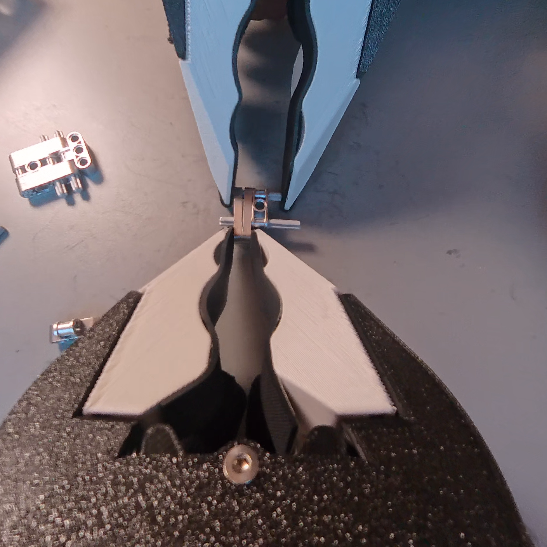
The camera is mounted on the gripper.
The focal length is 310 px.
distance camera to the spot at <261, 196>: 15.6 cm
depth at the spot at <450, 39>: 21.1 cm
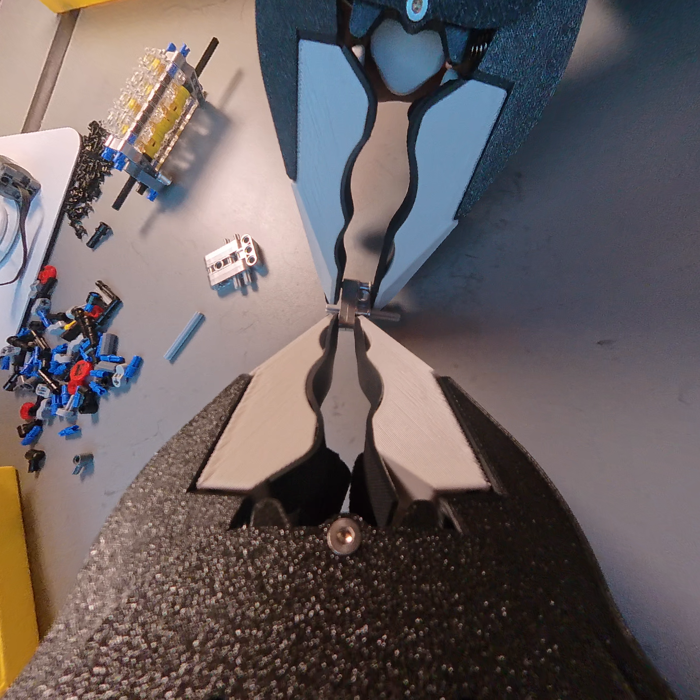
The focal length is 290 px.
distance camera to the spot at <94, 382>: 21.5 cm
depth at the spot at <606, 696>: 3.7 cm
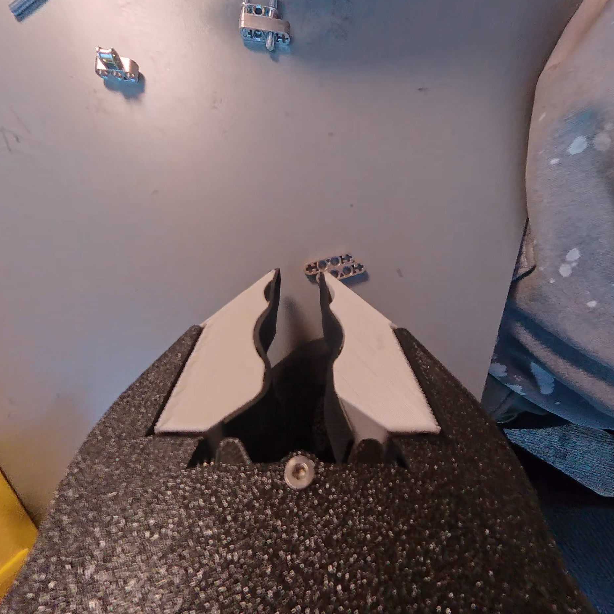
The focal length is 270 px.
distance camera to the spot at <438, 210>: 17.1 cm
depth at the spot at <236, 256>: 16.2 cm
